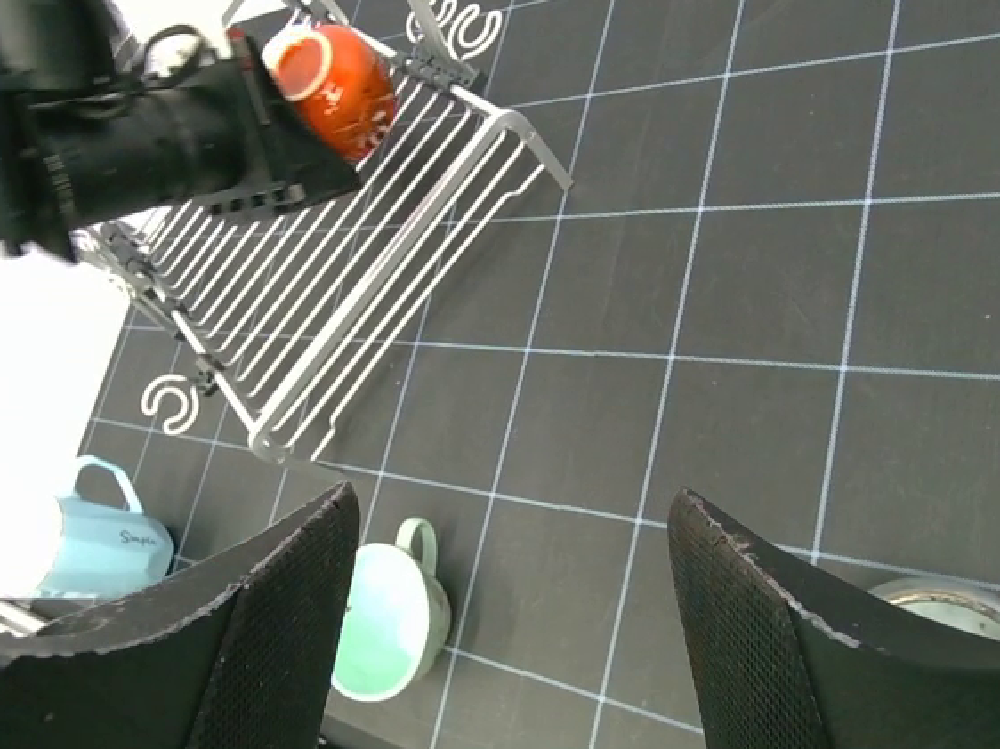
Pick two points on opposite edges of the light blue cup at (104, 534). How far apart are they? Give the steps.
Physical span ≈ 9.5 cm
Edge pixels: (62, 525), (171, 550)
Apparent span = √((171 − 62)² + (550 − 525)²) = 112 px
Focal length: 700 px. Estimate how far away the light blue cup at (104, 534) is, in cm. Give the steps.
Distance = focal length × physical span ÷ apparent span = 700 × 9.5 ÷ 112 = 59.4 cm
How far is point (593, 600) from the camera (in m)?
0.433
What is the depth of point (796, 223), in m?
0.438
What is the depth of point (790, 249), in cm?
43.5
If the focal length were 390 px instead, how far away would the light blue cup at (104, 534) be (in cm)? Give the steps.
Distance = focal length × physical span ÷ apparent span = 390 × 9.5 ÷ 112 = 33.1 cm
